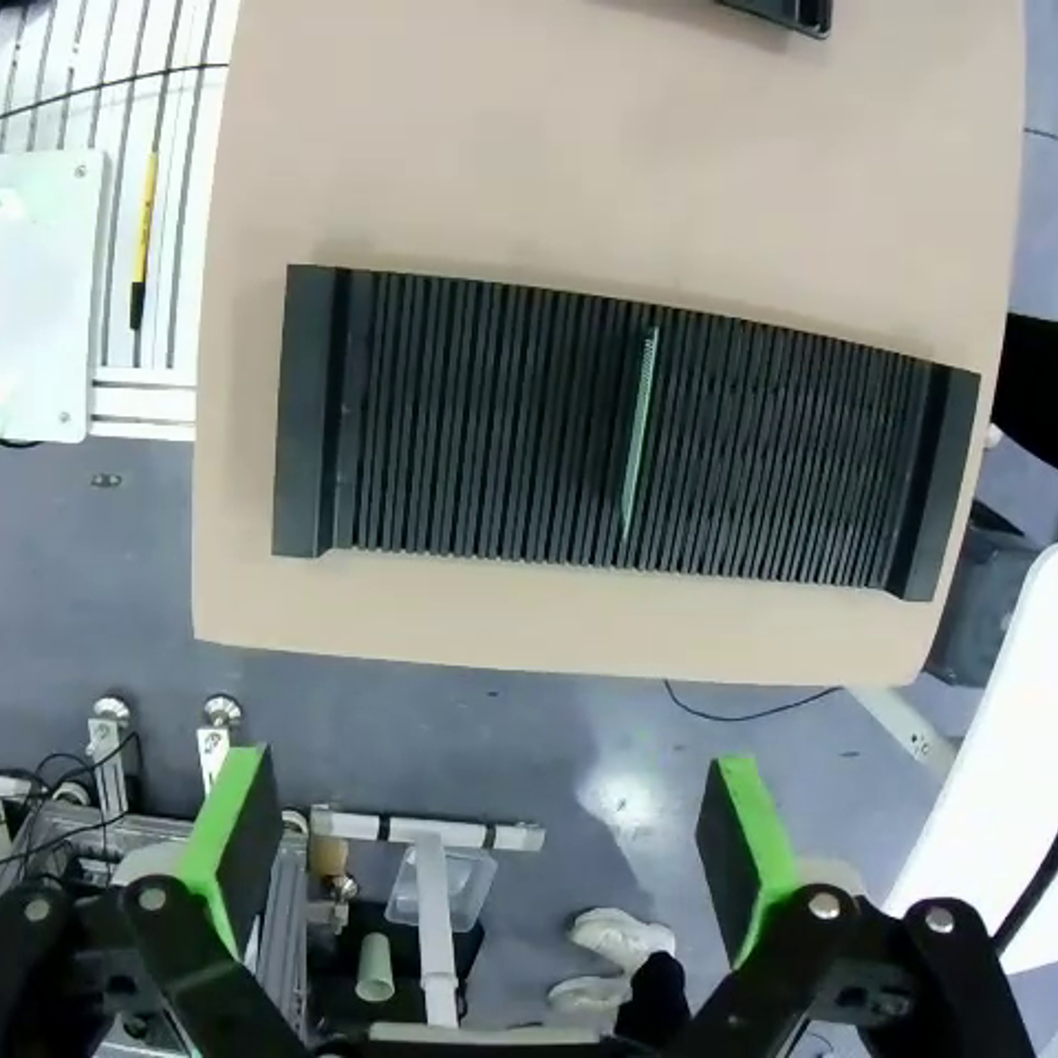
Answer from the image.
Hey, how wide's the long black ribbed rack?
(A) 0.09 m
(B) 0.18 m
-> (B)
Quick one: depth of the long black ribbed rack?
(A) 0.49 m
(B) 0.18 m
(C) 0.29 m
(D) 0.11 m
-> (A)
